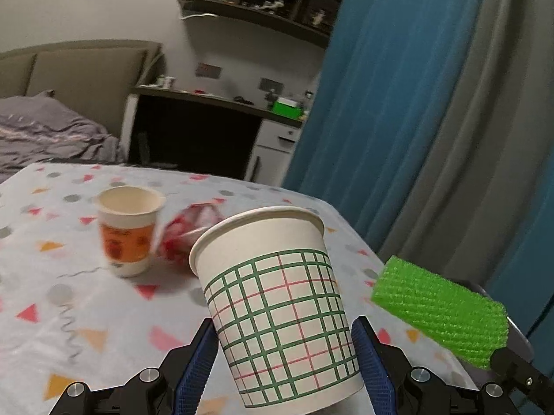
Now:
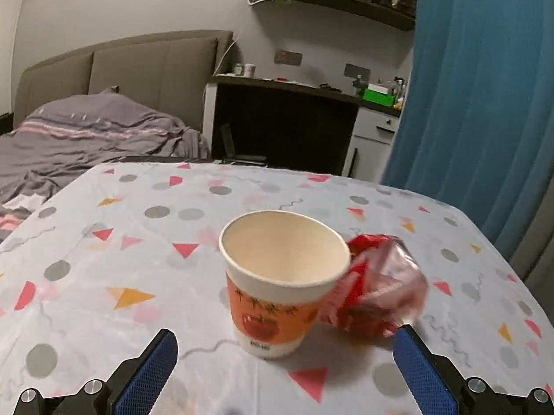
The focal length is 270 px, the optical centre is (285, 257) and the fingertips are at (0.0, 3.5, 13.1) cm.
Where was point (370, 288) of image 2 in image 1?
[185, 232]
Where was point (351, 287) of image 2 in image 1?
[175, 233]
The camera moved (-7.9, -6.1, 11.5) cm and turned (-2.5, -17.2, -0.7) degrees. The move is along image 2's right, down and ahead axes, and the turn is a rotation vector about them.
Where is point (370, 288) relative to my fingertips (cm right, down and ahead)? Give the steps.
Same point in image 1: (185, 232)
Lens distortion: too large to triangulate
Depth by eye: about 17.7 cm
Right of the camera: about 5.8 cm
Down from the camera: about 2.1 cm
Offset = (right, down, depth) - fingertips = (5.8, 2.1, 17.7) - (0.0, 3.5, 13.1) = (5.8, -1.4, 4.6) cm
Would closing now pinch that exact spot? no
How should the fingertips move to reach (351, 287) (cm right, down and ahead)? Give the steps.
Same point in image 1: (175, 233)
Lens distortion: too large to triangulate
Depth by eye: about 18.0 cm
Right of the camera = (x - centre x) * depth / focal length = (351 - 285) * 18.0 / 270 = 4.4 cm
Down from the camera = (y - centre y) * depth / focal length = (287 - 257) * 18.0 / 270 = 2.0 cm
Offset = (right, down, depth) - fingertips = (4.4, 2.0, 18.0) - (0.0, 3.5, 13.1) = (4.4, -1.5, 4.9) cm
Would closing now pinch that exact spot? no
